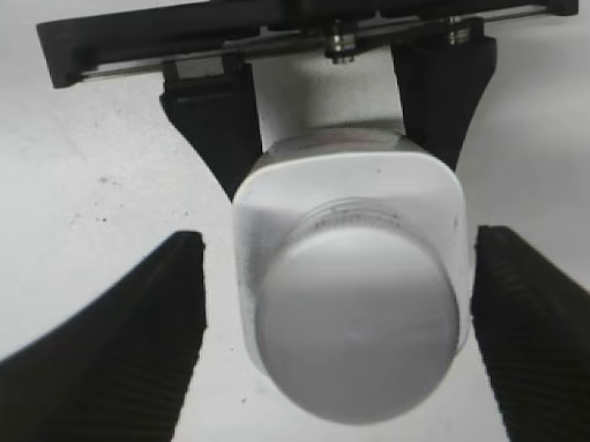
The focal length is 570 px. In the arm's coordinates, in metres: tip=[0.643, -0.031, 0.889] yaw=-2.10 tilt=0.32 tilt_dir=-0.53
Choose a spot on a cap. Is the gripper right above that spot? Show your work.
Cap: at (359, 336)
Spot straight below the gripper: (341, 271)
Gap right in the image ≈ 0.003 m
Gap up in the image ≈ -0.005 m
Image right, in the arm's axes = (cos(yaw), sin(yaw)) = (cos(-2.10), sin(-2.10)) = (-0.505, -0.863)
Image up, in the arm's axes = (-sin(yaw), cos(yaw)) = (0.863, -0.505)
Move = gap right · image right + gap up · image up = 0.003 · (-0.505, -0.863) + (-0.005) · (0.863, -0.505) = (-0.006, 0.000) m
Target = tip + move = (0.643, -0.031) + (-0.006, 0.000) = (0.637, -0.031) m
Distance to move = √((-0.006)² + 0.000²) = 0.006 m
Lined up (within 0.02 m)? 0.006 < 0.02, so yes
